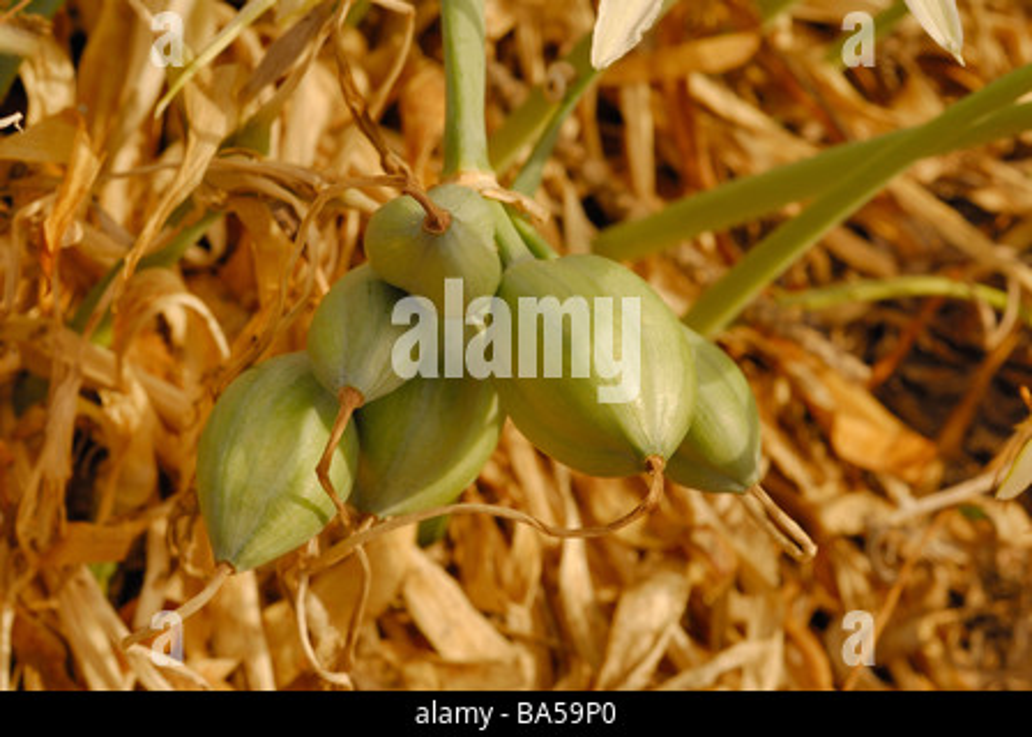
the green seed pod @ 590,371–the curved dry stalk @ 503,512 distance (inches): 1.2
the cluster of green seed pods @ 452,424–the point at 160,445 distance (inches): 4.2
estimated depth of the green seed pod @ 590,371 (inches): 12.0
viewer distance to the cluster of green seed pods @ 452,424 (inches): 12.8
depth of the curved dry stalk @ 503,512 (inches): 12.5
